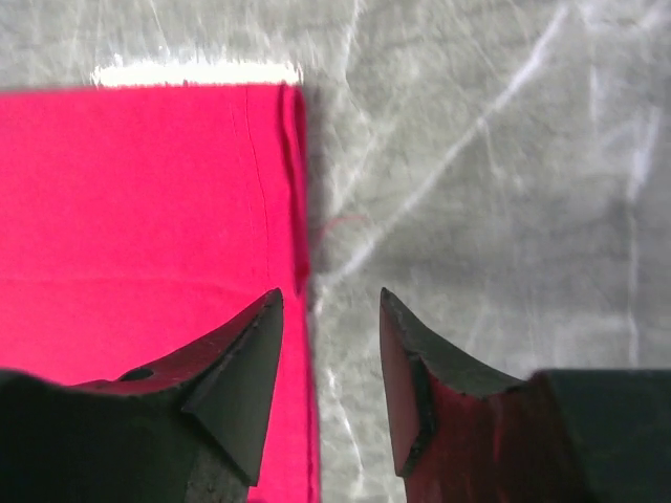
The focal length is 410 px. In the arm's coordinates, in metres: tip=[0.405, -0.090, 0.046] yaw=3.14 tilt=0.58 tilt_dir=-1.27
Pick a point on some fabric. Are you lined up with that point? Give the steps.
Fabric: at (152, 203)
Where the gripper would land: (346, 268)
Gap right in the picture ≈ -0.086 m
Gap up in the picture ≈ 0.027 m
Picture right, in the arm's axes = (cos(yaw), sin(yaw)) = (cos(3.14), sin(3.14)) = (-1.000, 0.002)
Picture up, in the arm's axes = (-sin(yaw), cos(yaw)) = (-0.002, -1.000)
Move = gap right × picture right + gap up × picture up = -0.086 × (-1.000, 0.002) + 0.027 × (-0.002, -1.000) = (0.086, -0.027) m
Goal = tip + move = (0.405, -0.090) + (0.086, -0.027) = (0.491, -0.117) m
Distance to move = √(0.086² + (-0.027)²) = 0.090 m
Lined up (within 0.02 m)? 0.090 ≥ 0.02, so no
